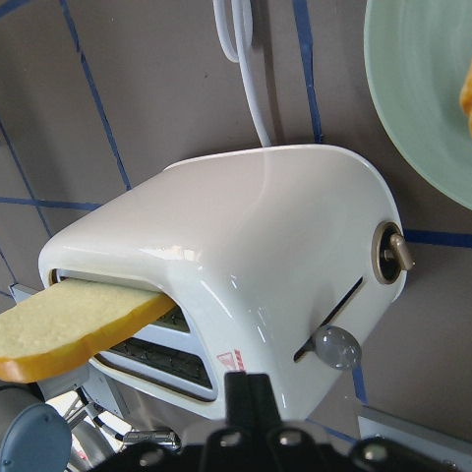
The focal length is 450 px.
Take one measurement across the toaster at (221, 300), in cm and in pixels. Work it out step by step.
Real size ≈ 24.3 cm
Edges: (102, 371), (393, 200)
Apparent size = √((393 − 102)² + (371 − 200)²) = 338 px
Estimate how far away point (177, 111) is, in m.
0.40
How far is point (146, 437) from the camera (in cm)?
80.8
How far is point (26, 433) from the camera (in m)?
0.63
